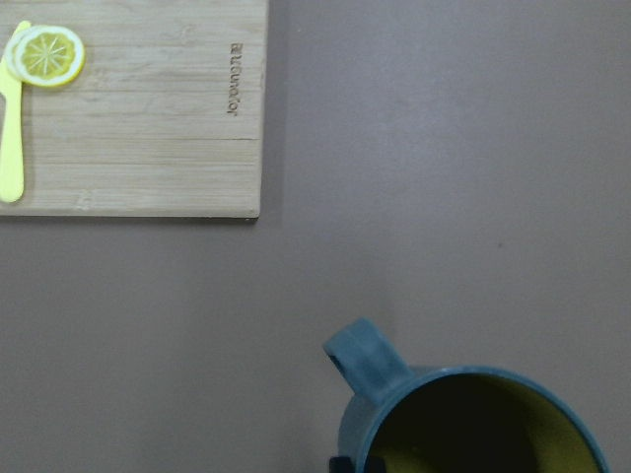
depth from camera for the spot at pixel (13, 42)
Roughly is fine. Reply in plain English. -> Around 40 cm.
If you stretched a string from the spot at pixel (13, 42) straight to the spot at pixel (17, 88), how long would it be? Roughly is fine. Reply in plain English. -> roughly 5 cm
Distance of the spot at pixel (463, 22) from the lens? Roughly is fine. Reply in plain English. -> The depth is 42 cm.
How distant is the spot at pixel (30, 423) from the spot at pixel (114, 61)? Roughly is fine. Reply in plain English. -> I get 31 cm.
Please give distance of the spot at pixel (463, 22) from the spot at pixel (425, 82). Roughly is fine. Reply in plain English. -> ~7 cm
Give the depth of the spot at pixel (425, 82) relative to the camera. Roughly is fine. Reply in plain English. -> Somewhere near 40 cm.
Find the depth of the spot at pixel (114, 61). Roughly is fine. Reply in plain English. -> Around 40 cm.
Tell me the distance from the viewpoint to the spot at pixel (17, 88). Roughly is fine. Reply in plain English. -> The depth is 39 cm.
